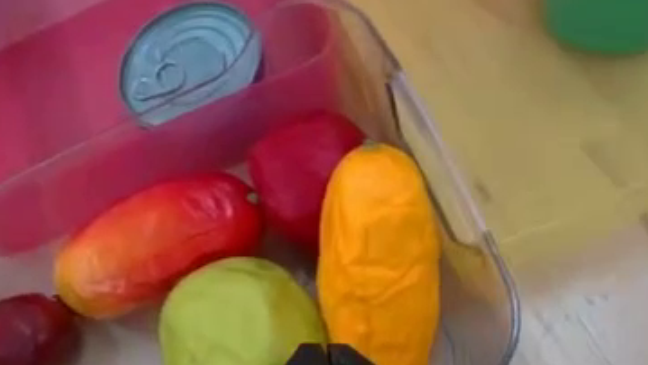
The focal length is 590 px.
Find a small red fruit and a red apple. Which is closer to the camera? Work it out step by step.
Small red fruit: pixel (29, 331), depth ≈ 30.1 cm
Red apple: pixel (305, 167), depth ≈ 26.2 cm
Depths: 26.2 < 30.1
Closer to the camera: red apple
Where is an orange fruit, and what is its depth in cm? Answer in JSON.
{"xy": [378, 264], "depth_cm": 21.6}
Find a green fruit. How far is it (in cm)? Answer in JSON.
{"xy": [240, 336], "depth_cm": 23.5}
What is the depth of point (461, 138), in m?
0.309
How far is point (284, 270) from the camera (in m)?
0.262
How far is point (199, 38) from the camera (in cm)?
33.9
